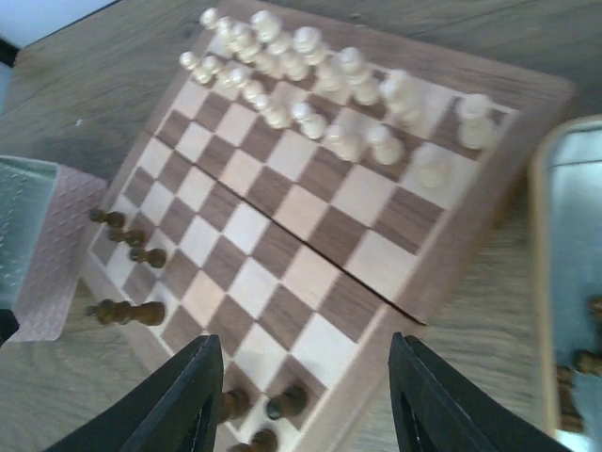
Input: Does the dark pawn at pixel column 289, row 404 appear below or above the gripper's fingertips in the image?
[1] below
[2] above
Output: [1] below
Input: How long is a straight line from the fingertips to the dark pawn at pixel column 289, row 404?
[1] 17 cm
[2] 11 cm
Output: [2] 11 cm
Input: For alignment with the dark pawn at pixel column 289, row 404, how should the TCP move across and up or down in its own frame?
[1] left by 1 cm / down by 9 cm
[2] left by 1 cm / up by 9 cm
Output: [1] left by 1 cm / down by 9 cm
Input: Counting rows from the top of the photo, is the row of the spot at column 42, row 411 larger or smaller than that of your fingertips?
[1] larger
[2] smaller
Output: [1] larger
